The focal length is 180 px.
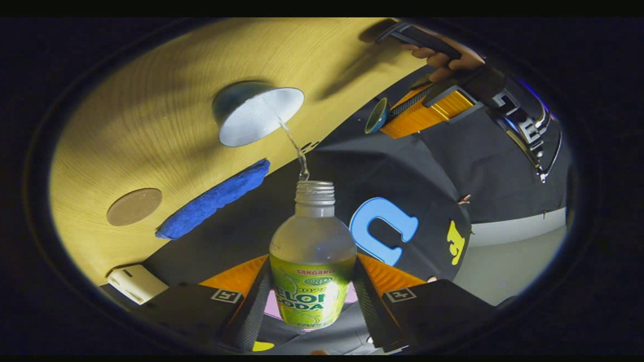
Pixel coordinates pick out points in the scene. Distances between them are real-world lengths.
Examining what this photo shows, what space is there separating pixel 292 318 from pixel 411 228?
0.61m

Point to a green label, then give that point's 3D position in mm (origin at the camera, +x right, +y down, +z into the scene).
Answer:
[311, 297], at (-6, 87, 92)

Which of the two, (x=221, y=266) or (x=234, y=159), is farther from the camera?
(x=221, y=266)

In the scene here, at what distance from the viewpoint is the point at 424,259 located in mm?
549

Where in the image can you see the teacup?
(255,114)

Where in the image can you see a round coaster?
[134,206]

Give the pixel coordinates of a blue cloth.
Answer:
(214, 198)

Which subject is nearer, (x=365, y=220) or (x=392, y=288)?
(x=392, y=288)

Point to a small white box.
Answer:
(135, 283)

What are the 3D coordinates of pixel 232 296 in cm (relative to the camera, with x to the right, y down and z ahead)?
(-4.4, 6.4, 6.0)

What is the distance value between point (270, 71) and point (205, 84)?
5.7cm

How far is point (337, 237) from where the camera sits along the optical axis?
10.5 cm

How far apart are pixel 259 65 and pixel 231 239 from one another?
0.46m

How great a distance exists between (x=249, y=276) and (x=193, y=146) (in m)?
0.14

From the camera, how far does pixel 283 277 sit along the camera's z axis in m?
0.10

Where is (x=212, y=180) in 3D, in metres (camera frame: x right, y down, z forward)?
(-0.175, -0.003, 0.244)

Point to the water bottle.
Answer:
(311, 246)

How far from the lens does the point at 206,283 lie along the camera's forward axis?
0.07 metres

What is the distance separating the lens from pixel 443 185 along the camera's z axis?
29.50 inches

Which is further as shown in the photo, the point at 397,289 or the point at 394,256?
the point at 394,256

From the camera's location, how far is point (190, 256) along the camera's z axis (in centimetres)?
33.5

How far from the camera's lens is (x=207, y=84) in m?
0.08

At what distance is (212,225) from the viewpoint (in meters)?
0.41
